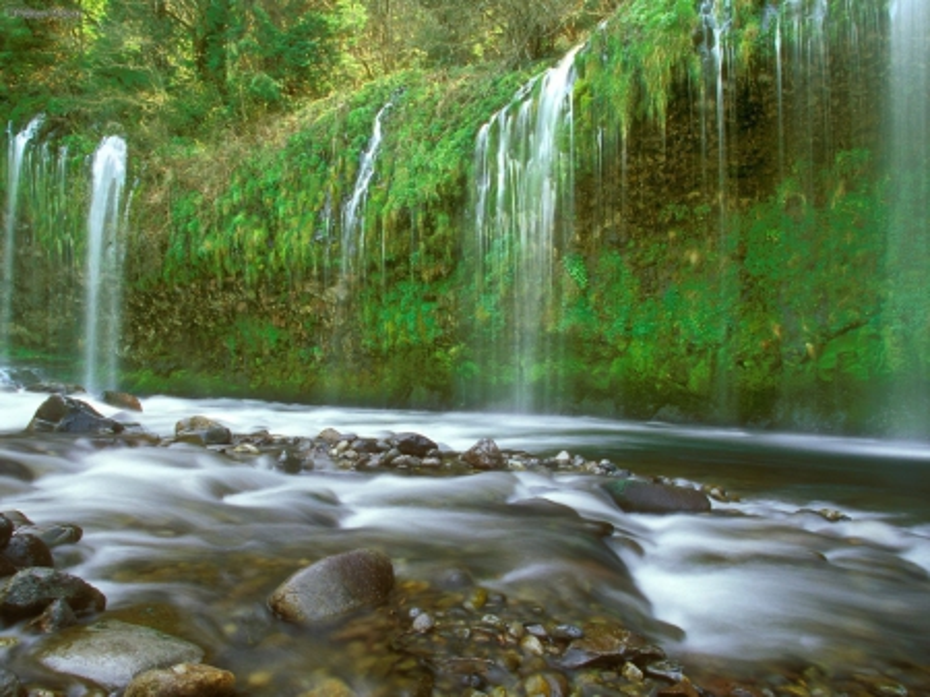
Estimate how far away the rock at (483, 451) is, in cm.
569.3
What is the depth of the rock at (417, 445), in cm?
602.3
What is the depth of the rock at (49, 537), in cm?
333.8
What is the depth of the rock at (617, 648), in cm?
238.7
